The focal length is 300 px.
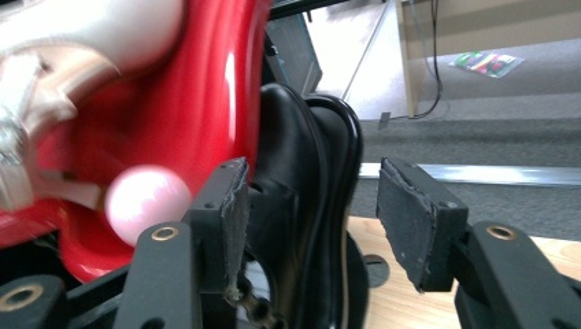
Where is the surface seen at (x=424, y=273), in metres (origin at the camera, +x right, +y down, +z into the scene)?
(0.034, 0.028, 0.075)

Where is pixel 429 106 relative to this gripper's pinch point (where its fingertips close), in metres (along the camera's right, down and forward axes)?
(0.772, -0.330, 1.545)

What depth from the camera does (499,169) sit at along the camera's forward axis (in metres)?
1.236

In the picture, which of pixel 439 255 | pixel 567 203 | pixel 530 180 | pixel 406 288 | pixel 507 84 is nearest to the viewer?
pixel 439 255

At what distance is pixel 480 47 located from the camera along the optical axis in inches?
51.21

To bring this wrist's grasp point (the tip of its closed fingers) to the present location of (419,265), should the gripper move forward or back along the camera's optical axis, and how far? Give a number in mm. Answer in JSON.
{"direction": "back", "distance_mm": 35}

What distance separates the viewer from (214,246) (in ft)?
0.232

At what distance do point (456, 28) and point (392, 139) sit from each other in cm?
58.0

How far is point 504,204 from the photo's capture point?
1124mm

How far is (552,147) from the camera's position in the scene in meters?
1.216

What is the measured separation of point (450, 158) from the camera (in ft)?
4.480

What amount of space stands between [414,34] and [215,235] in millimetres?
1551

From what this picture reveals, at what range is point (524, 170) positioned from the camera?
3.903 ft

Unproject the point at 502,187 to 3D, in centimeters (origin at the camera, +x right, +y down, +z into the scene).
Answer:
(84.6, 9.1, 117.7)

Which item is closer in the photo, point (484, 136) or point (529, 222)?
point (529, 222)

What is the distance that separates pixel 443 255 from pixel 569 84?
189.8 cm

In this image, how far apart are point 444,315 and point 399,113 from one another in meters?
1.492

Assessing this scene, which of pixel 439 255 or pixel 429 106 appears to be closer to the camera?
pixel 439 255

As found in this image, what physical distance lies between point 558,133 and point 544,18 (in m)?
0.471

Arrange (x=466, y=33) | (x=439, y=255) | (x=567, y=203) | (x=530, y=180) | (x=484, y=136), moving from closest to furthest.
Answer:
(x=439, y=255), (x=567, y=203), (x=530, y=180), (x=466, y=33), (x=484, y=136)

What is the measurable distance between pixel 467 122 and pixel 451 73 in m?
0.456

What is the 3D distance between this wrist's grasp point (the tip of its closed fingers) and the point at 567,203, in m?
1.363

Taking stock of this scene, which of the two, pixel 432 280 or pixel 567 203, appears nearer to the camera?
pixel 432 280

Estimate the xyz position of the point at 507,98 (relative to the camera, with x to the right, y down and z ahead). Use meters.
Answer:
(1.097, -0.333, 1.488)

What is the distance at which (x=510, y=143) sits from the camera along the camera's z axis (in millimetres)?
1301

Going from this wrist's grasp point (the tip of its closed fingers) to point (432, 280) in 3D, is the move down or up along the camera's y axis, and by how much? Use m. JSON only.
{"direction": "down", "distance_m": 0.023}

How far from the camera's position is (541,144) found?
1.240m
